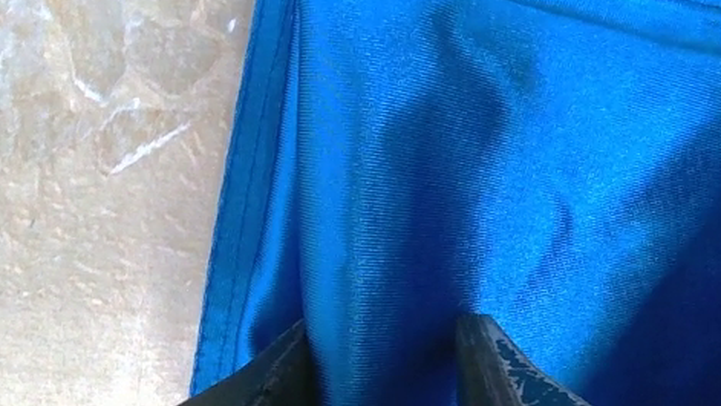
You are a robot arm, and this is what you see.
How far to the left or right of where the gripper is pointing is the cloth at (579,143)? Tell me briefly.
Close to 4.1 centimetres to the right.
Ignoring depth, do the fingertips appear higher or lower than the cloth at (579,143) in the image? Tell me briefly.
In the image, the fingertips appear lower than the cloth at (579,143).
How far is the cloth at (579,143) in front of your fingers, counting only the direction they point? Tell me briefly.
That'd be 3.0 centimetres.
